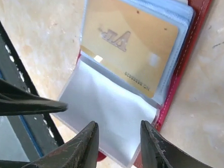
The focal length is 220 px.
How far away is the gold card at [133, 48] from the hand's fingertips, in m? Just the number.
0.056

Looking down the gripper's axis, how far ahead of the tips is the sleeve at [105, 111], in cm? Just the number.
3.6

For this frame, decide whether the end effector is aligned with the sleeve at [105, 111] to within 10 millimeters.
no

